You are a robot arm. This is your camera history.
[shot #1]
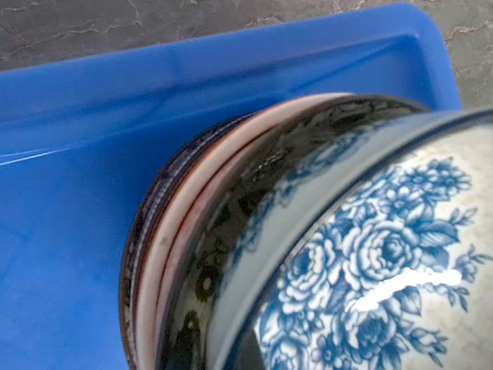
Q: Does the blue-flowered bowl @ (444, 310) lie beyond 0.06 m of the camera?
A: Yes.
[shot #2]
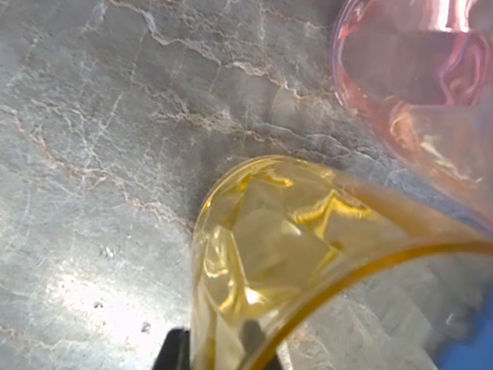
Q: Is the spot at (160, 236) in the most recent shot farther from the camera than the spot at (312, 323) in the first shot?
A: Yes.
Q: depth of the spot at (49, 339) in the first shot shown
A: Approximately 0.184 m.
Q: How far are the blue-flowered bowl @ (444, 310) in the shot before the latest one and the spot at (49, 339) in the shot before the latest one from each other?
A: Approximately 0.150 m.
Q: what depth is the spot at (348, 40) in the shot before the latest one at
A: Approximately 0.142 m.
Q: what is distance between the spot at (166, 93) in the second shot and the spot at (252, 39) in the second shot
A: Approximately 0.036 m.
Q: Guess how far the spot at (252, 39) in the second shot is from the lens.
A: Approximately 0.149 m.
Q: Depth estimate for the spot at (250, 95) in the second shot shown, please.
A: Approximately 0.156 m.
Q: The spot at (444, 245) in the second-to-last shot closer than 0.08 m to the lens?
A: No.
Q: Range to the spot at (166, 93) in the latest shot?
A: Approximately 0.147 m.
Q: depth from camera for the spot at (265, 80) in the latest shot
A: Approximately 0.155 m.
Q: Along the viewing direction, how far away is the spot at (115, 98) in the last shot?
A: Approximately 0.143 m.
